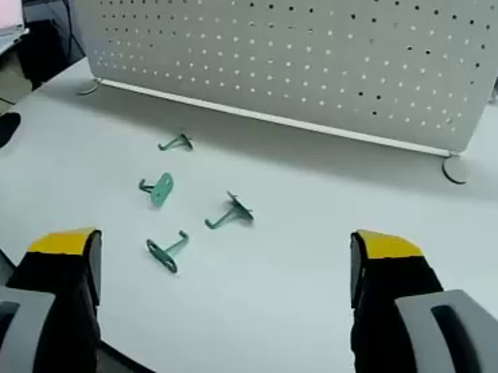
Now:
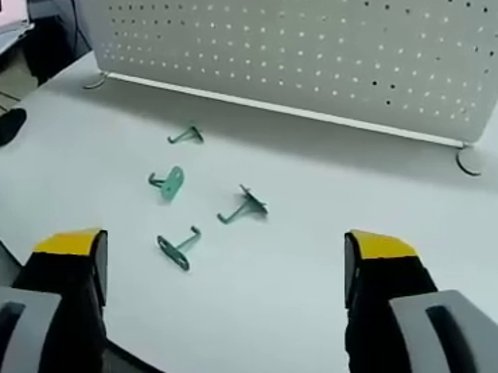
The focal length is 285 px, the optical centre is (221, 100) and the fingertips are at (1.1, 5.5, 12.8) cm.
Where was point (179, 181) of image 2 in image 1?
[168, 187]
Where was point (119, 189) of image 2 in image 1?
[110, 195]
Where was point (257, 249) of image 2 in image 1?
[246, 255]
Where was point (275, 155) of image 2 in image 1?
[262, 163]
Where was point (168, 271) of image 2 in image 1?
[158, 274]
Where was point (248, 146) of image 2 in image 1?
[236, 153]
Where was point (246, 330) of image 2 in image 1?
[234, 332]
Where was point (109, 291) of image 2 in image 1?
[103, 291]
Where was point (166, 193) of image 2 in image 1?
[155, 198]
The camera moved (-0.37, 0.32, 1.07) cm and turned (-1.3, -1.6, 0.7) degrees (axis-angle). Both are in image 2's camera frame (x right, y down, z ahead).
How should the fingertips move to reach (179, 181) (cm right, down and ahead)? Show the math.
Same point in image 1: (168, 187)
Lens distortion: small
Without the rotation = (168, 187) rotated by (1.3, 1.6, -0.7) degrees = (178, 180)
Shift in x = 178 - 179 = -1 px, too small to triangulate
Depth ~ 31.9 cm
Right of the camera ~ -4.9 cm
Down from the camera ~ 9.5 cm
Offset = (right, down, depth) - fingertips = (-4.9, 9.5, 31.9) - (1.1, 5.5, 12.8) = (-6.0, 4.0, 19.1) cm
Would the fingertips close on that exact spot? no
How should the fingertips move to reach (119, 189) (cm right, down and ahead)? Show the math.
Same point in image 1: (110, 195)
Lens distortion: too large to triangulate
Depth ~ 32.5 cm
Right of the camera ~ -12.7 cm
Down from the camera ~ 11.0 cm
Offset = (right, down, depth) - fingertips = (-12.7, 11.0, 32.5) - (1.1, 5.5, 12.8) = (-13.8, 5.5, 19.7) cm
Would the fingertips close on that exact spot? no
